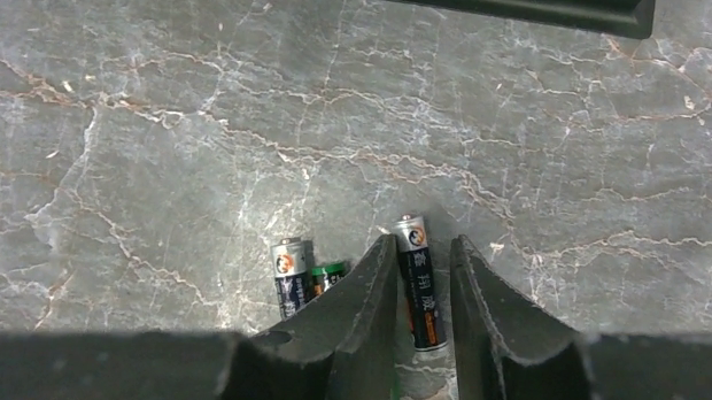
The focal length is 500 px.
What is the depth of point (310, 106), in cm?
15.6
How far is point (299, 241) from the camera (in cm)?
14.9
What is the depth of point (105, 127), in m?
0.15
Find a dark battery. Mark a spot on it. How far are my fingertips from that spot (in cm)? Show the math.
Where the fingertips would meet: at (424, 243), depth ≈ 15.0 cm
Dark battery: at (409, 227), depth ≈ 15.2 cm
Ahead = object depth - fingertip depth = 15.2 - 15.0 = 0.2 cm
Right of the fingertips ≈ -0.4 cm
Down from the fingertips ≈ -0.5 cm
Total distance = √(ahead² + right² + down²) = √(0.2² + (-0.4)² + (-0.5)²) = 0.7 cm
